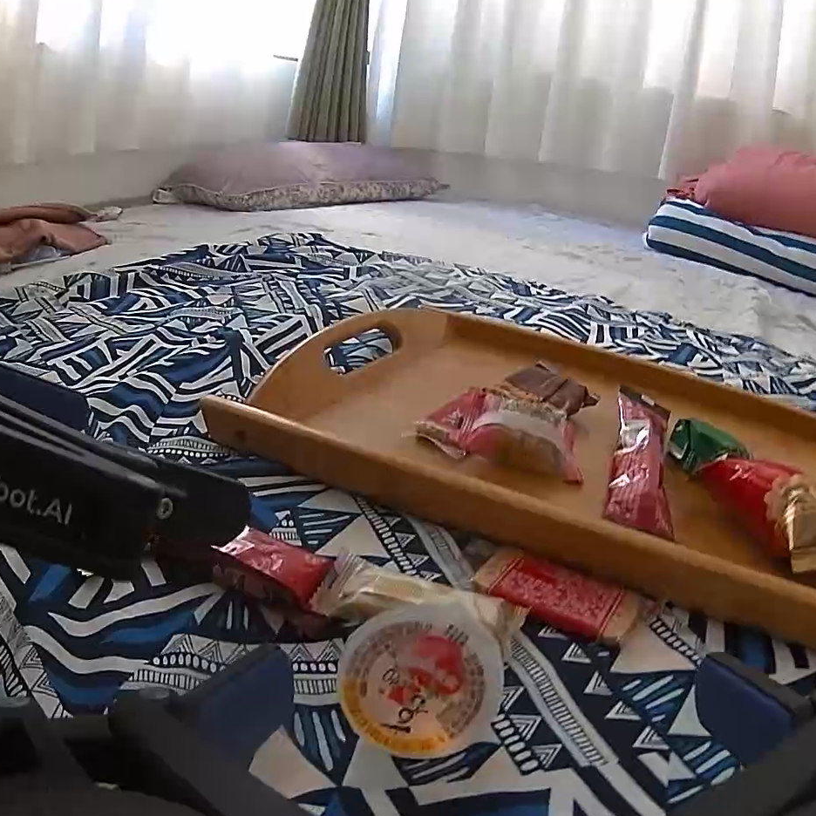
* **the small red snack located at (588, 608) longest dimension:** 7 cm
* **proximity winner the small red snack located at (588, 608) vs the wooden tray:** The small red snack
